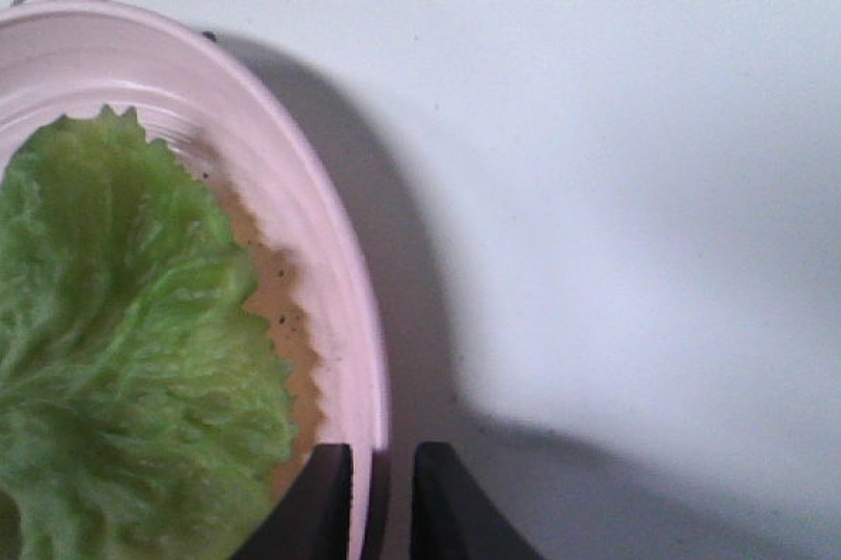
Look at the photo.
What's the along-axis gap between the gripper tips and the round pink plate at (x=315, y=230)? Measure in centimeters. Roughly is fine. Looks like 5 cm.
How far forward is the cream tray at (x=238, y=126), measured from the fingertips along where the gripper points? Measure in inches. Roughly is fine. 3 in more.
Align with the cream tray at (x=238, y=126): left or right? Left!
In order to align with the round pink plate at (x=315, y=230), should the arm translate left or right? My answer: left.
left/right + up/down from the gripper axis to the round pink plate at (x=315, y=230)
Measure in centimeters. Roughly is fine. Move the gripper 1 cm to the left and 3 cm up.
